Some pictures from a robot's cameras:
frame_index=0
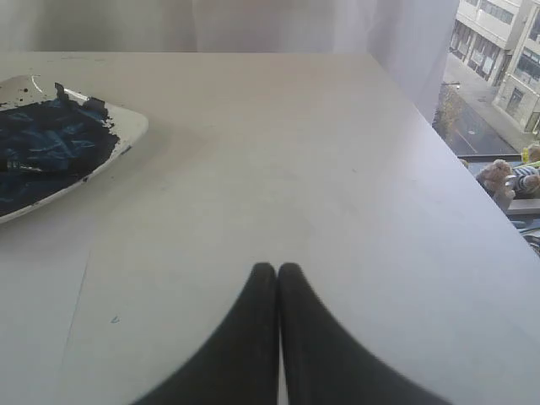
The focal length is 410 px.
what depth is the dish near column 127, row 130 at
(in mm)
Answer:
Looks like 445 mm.
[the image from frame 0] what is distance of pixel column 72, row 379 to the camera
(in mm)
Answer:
About 245 mm.
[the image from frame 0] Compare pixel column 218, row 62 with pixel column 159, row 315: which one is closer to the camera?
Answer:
Pixel column 159, row 315 is nearer the lens.
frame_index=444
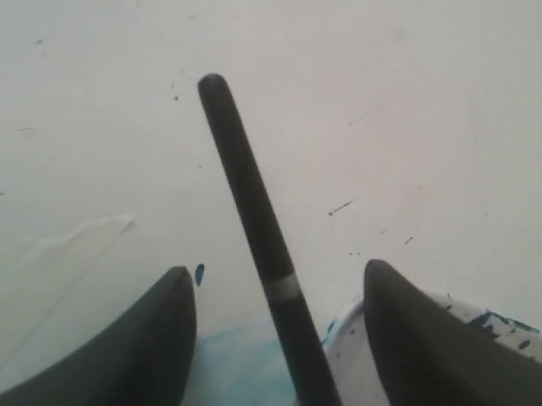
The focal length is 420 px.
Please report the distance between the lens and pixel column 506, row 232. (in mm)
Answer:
Looks like 227 mm.
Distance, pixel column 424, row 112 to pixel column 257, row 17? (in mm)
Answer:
102 mm or so.
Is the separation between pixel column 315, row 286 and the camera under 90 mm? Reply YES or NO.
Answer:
NO
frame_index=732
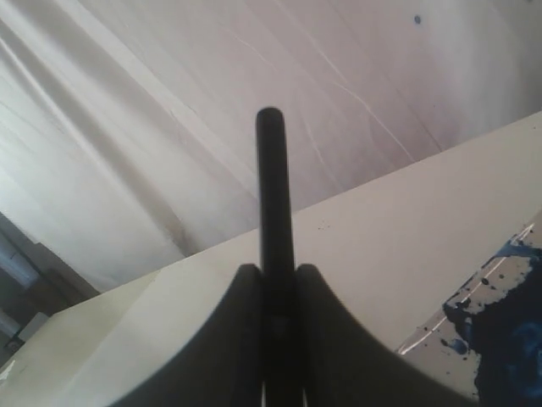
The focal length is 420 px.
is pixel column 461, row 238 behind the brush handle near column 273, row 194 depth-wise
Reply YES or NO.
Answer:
YES
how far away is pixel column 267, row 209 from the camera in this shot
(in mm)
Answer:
Its depth is about 112 mm.
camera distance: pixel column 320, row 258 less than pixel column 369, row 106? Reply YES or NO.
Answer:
YES
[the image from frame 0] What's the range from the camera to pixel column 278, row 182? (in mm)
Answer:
Depth: 417 mm.
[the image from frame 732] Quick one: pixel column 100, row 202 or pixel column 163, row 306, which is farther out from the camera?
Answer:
Pixel column 100, row 202 sits farther back.
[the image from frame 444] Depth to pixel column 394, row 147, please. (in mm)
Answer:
About 202 mm from the camera.
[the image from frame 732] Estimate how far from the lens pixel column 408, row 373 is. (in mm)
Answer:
Roughly 67 mm from the viewpoint.
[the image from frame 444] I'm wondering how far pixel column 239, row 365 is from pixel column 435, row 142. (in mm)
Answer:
The distance is about 151 mm.
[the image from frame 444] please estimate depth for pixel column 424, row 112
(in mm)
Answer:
221 mm, roughly.
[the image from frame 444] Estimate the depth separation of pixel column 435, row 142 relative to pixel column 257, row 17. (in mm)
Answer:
I'd say 37 mm.
